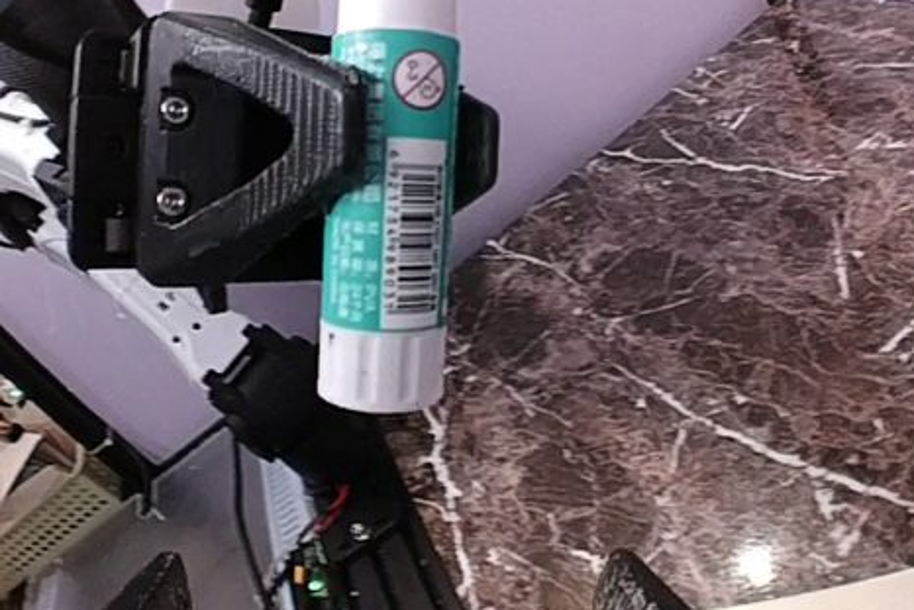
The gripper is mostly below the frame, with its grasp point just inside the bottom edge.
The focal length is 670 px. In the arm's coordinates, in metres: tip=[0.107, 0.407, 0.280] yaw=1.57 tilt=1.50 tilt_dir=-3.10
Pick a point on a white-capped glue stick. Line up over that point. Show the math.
White-capped glue stick: pixel (389, 230)
Where the gripper would land: below the image
Offset right in the image: about 0.020 m
Offset up in the image: about 0.045 m
Image right, in the arm's axes = (cos(yaw), sin(yaw)) = (cos(1.57), sin(1.57)) = (0.001, 1.000)
Image up, in the arm's axes = (-sin(yaw), cos(yaw)) = (-1.000, 0.001)
Move = offset right * image right + offset up * image up = 0.020 * (0.001, 1.000) + 0.045 * (-1.000, 0.001) = (-0.045, 0.020) m
New position = tip + move = (0.107, 0.407) + (-0.045, 0.020) = (0.062, 0.427) m
Length of the move = sqrt((-0.045)^2 + 0.020^2) = 0.049 m
Already lined up (within 0.02 m)? 0.049 >= 0.02, so no
